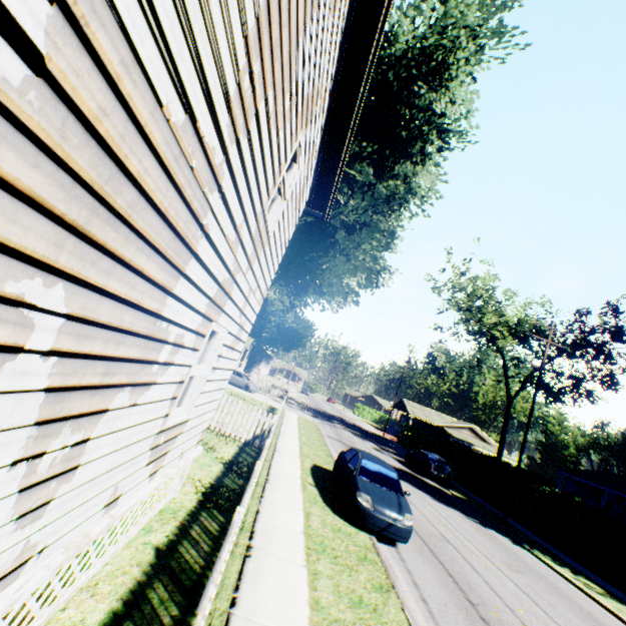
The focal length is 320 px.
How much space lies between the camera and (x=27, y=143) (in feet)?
4.39

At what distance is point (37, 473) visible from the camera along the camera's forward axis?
2199mm

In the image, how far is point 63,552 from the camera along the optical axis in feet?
9.41

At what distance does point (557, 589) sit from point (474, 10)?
20.9m

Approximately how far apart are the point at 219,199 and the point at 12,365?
7.49 feet

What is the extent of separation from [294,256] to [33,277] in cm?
1605

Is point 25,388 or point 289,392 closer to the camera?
point 25,388

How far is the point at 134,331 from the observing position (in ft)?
8.89

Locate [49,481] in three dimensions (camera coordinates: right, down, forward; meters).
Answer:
(-1.95, 1.24, 2.37)

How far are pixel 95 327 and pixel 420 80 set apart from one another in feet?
54.3

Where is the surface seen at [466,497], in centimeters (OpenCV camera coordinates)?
(1008, 1213, 2113)

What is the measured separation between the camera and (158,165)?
220cm

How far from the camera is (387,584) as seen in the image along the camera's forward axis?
21.4 ft

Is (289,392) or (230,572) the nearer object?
(230,572)

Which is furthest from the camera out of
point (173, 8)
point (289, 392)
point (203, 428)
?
point (289, 392)

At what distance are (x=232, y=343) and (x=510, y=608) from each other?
9.40m

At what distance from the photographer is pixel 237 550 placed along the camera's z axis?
5.67 meters

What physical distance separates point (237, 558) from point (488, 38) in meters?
18.9

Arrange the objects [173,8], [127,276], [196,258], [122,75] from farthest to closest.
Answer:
[196,258], [127,276], [173,8], [122,75]

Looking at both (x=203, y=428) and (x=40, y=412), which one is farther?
(x=203, y=428)

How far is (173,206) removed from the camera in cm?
256

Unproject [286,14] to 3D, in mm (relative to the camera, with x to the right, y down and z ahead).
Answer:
(-261, -2980, 3197)

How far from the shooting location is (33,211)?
4.83ft
